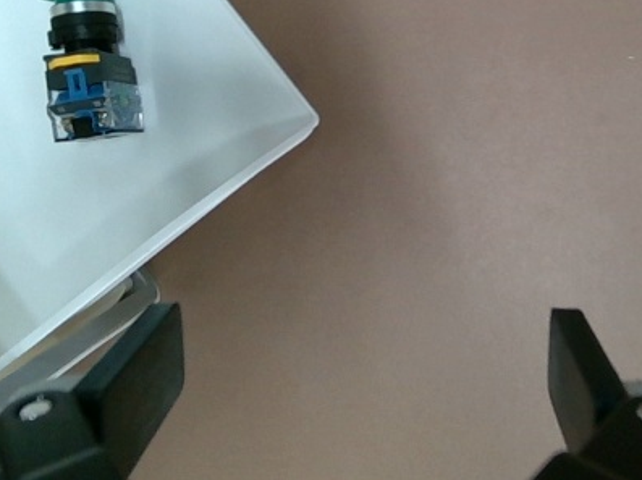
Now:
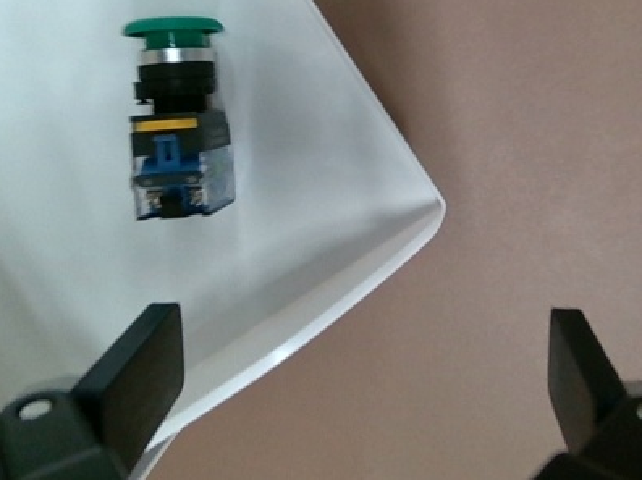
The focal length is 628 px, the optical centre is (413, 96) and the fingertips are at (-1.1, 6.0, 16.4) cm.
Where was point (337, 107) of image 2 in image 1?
[224, 47]
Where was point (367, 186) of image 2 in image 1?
[252, 107]
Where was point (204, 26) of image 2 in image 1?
out of view
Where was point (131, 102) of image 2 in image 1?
[46, 48]
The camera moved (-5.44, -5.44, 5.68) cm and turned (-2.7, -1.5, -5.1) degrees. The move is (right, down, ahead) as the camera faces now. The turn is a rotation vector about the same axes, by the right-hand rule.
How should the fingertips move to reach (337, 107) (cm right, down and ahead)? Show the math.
In image 1: (224, 47)
Lens distortion: small
Corrected for the turn = (224, 47) rotated by (2.7, 1.5, 5.1) degrees = (247, 2)
Shift in y = 2 - 107 = -105 px
Pixels from centre = 2 - 96 = -94 px
Depth = (focal length · move down - pixels from centre · move ahead) / shift = (628 · (-5.44) - (-94) · 5.68) / (-105) = (-3416.32 - (-533.92)) / (-105) = -2882.4 / (-105) = 27.5 cm
Right of the camera = (x - centre x) · depth / focal length = (337 - 413) · 27.5 / 628 = -3.3 cm
Down from the camera = (y - centre y) · depth / focal length = (107 - 96) · 27.5 / 628 = 0.5 cm
Offset = (right, down, depth) - fingertips = (-3.3, 0.5, 27.5) - (-1.1, 6.0, 16.4) = (-2.2, -5.5, 11.1) cm
Would closing now pinch that exact spot? no
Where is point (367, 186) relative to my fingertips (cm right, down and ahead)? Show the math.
In image 1: (252, 107)
Lens distortion: small
Corrected for the turn = (252, 107) rotated by (2.7, 1.5, 5.1) degrees = (270, 64)
Shift in y = 64 - 186 = -122 px
Pixels from centre = 64 - 96 = -32 px
Depth = (focal length · move down - pixels from centre · move ahead) / shift = (628 · (-5.44) - (-32) · 5.68) / (-122) = (-3416.32 - (-181.76)) / (-122) = -3234.56 / (-122) = 26.5 cm
Right of the camera = (x - centre x) · depth / focal length = (367 - 413) · 26.5 / 628 = -1.9 cm
Down from the camera = (y - centre y) · depth / focal length = (186 - 96) · 26.5 / 628 = 3.8 cm
Offset = (right, down, depth) - fingertips = (-1.9, 3.8, 26.5) - (-1.1, 6.0, 16.4) = (-0.8, -2.2, 10.1) cm
Would closing now pinch that exact spot? no
